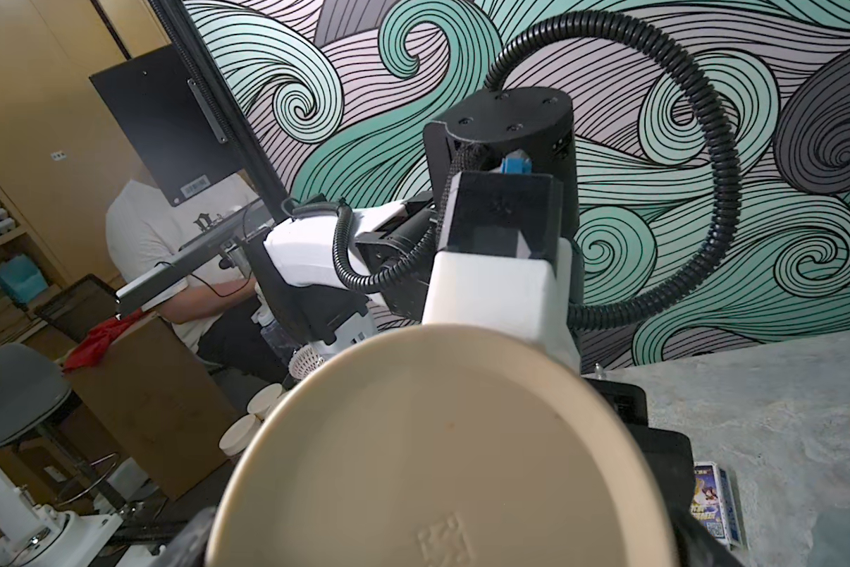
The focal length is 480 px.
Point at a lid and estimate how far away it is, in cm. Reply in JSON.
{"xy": [440, 544], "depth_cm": 8.2}
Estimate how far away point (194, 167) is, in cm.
91.3
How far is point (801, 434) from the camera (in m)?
0.59
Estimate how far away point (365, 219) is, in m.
0.34
